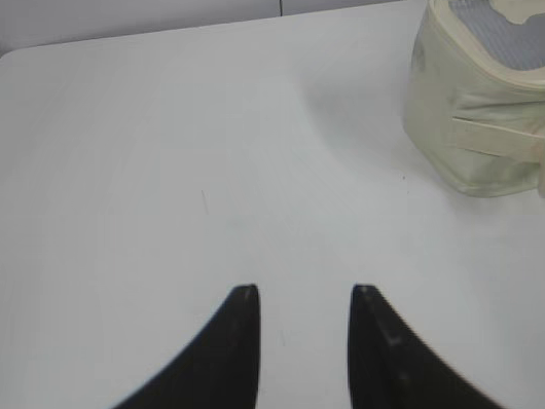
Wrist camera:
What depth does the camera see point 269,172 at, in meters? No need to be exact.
Close to 0.51 m.
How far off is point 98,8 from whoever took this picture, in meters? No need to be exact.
0.68 m.
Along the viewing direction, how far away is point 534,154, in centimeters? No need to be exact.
Maybe 42 cm.
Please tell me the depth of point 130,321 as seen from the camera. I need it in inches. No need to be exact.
Around 16 in.
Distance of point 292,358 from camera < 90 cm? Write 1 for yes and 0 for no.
1
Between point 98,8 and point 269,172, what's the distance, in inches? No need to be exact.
15 in
